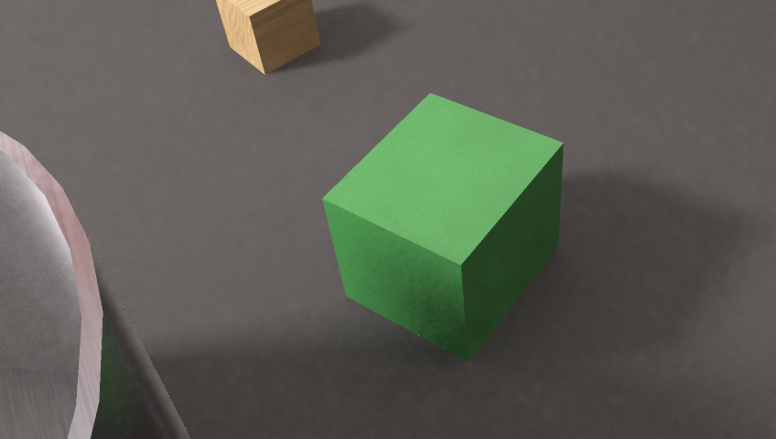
Relative to the camera, point (52,62) sits at a depth of 0.334 meters.
Measured from the camera, the farther of the block @ (447,221) and point (356,140) is point (356,140).
The depth of point (270,9) is 0.298 meters.
Looking through the camera, point (504,169) is about 0.209 meters away.
The z-distance from the camera to point (436,148) is 0.217 meters.
The distance of the block @ (447,221) from point (319,214) is about 0.071 meters.
The range from the camera to point (320,223) is 0.258 meters.
